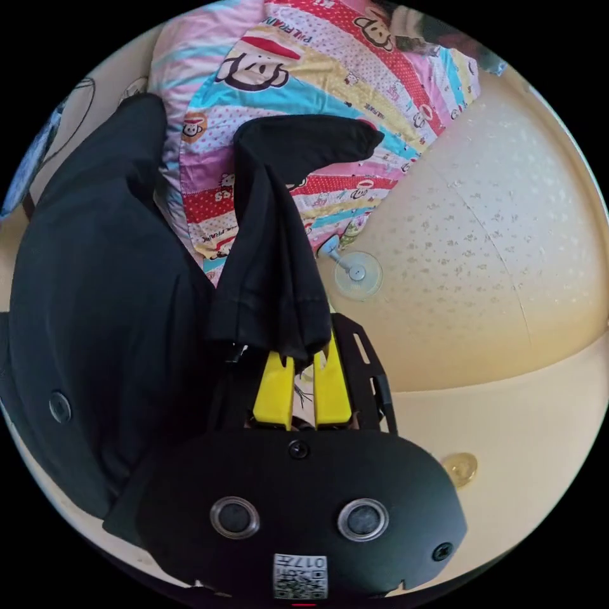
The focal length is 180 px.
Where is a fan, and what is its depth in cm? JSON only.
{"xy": [358, 276], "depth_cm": 157.0}
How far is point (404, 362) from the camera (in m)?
2.31
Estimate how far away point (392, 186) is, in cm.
125.3
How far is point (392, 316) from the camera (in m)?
2.09
